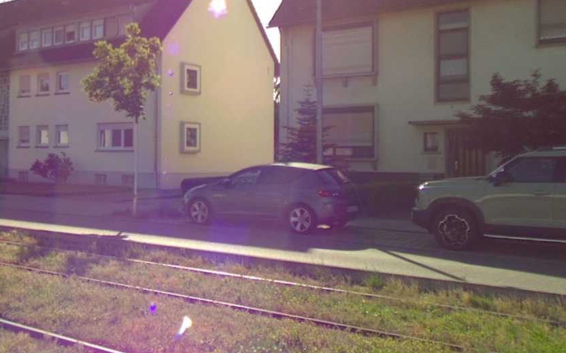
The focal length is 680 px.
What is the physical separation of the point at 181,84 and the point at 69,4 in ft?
38.4

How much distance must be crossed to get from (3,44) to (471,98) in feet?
87.3

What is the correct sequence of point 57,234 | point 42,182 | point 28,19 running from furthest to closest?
point 28,19 > point 42,182 > point 57,234

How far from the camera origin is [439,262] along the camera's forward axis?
37.7 ft

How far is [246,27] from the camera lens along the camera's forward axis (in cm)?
3498

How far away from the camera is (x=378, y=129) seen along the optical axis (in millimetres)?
23824

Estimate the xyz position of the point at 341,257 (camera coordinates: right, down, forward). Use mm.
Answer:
(922, 1283, 11602)

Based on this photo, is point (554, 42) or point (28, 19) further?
point (28, 19)

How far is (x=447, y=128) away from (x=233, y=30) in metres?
14.8

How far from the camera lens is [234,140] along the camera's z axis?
34.1 m

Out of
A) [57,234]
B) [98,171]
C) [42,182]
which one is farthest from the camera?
[42,182]

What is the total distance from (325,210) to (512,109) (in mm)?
7090

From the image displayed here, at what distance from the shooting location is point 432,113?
23.0 meters

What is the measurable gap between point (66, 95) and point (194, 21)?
24.5 ft

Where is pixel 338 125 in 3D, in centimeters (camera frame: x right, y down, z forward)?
(185, -176, 2440)

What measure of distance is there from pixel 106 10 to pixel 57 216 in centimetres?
1730

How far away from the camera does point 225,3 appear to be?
33.2 metres

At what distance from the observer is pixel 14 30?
1351 inches

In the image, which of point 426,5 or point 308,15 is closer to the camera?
point 426,5

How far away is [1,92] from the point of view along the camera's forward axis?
35303 millimetres

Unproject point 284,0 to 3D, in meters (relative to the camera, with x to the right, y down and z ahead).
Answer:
(0.03, -6.69, 26.45)

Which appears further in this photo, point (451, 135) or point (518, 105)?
point (451, 135)

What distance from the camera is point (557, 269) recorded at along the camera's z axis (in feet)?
37.4
